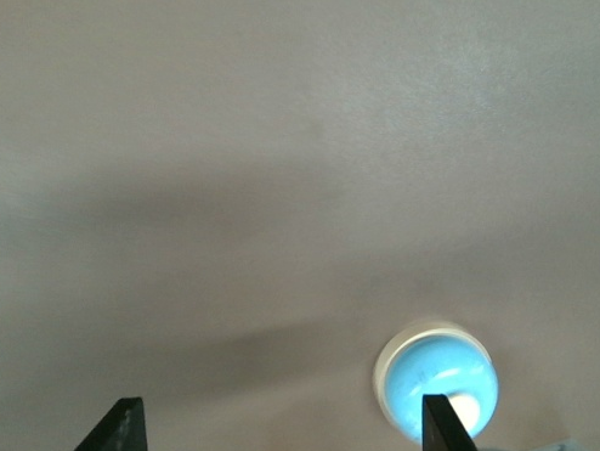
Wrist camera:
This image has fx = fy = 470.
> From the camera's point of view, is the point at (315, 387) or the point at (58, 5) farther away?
The point at (315, 387).
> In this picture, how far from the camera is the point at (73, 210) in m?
Approx. 0.243 metres.
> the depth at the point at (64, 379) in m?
Approx. 0.257 metres.
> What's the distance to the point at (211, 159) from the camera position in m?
Approx. 0.242 metres.
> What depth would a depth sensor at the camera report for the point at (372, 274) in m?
Approx. 0.255 metres.
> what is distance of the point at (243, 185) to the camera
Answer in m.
Approx. 0.244 metres.
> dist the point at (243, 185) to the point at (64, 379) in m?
Approx. 0.145 metres.
